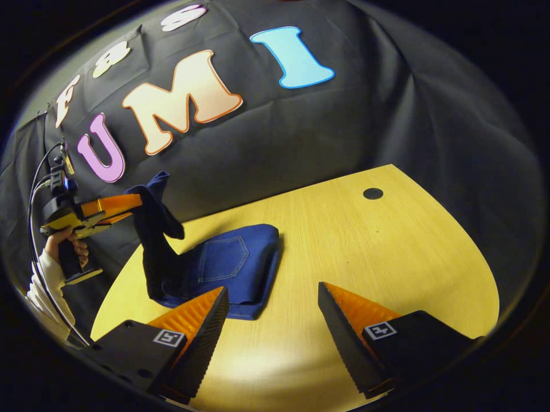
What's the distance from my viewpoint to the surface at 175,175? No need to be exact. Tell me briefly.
585 millimetres, roughly.

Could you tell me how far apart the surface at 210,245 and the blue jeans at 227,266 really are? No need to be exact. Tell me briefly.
I'd say 97 millimetres.

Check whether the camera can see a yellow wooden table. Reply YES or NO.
YES.

